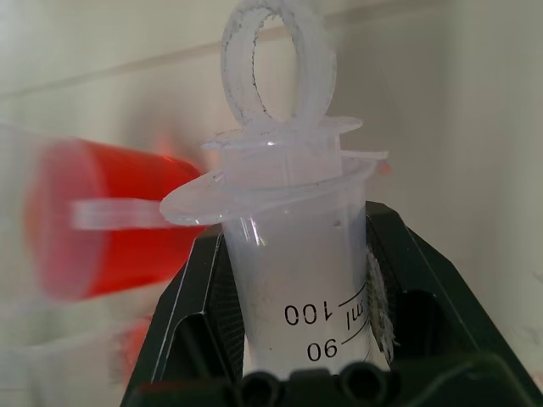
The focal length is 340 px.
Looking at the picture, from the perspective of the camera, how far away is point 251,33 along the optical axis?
0.068 meters

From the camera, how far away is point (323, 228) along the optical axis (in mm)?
72

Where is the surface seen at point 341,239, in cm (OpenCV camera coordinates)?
(1.6, 0.8, 7.4)

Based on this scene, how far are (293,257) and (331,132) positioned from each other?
0.092ft

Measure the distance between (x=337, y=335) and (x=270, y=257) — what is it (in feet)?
0.082

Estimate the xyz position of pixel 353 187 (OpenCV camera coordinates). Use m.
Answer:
(0.019, -0.003, 0.072)

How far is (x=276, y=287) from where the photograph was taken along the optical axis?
0.076 metres

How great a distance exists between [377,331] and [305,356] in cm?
1.8

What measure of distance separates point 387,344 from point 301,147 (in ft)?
0.149

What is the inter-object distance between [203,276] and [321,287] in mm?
26

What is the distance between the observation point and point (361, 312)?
8.0 centimetres

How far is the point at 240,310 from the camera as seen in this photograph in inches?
3.25

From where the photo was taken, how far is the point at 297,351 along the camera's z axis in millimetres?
79

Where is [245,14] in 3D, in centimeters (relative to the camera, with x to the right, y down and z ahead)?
(-0.4, -3.8, 6.7)

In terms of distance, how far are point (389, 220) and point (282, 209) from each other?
2.5 centimetres

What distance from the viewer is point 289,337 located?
7.9 centimetres

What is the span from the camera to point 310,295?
0.247 feet

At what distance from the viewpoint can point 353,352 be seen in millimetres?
80
